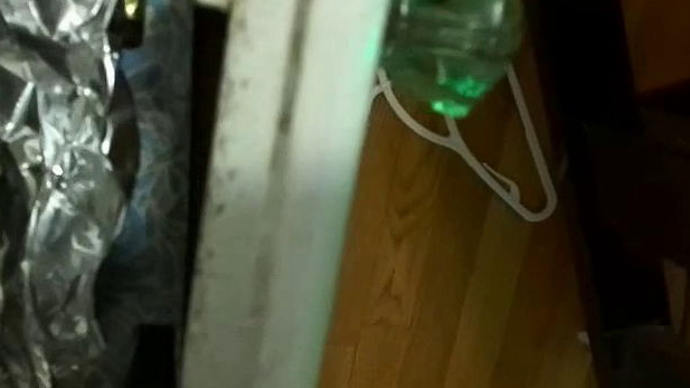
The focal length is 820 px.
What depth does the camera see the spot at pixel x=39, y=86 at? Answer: 19.1 cm.
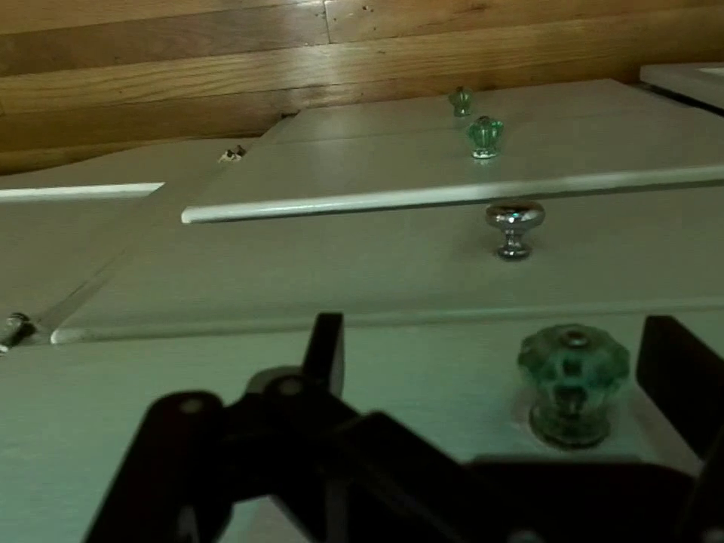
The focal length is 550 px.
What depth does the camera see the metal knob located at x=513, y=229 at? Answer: 28.2 cm.
